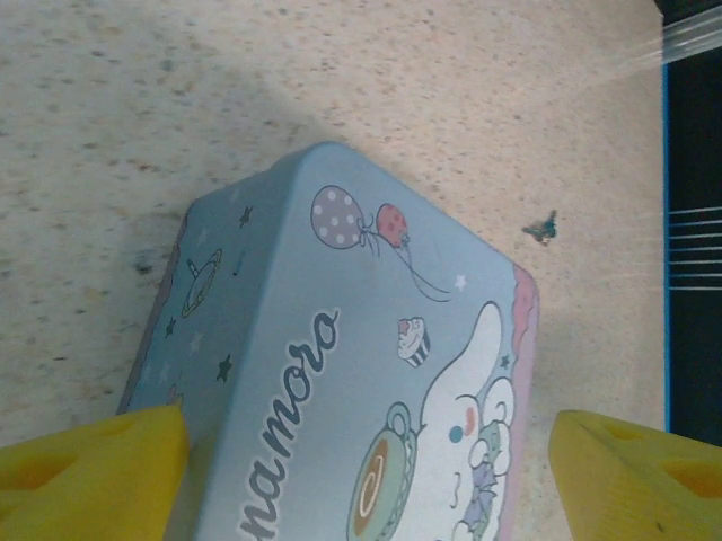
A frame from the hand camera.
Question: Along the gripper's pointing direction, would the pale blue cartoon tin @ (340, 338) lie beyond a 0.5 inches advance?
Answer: yes

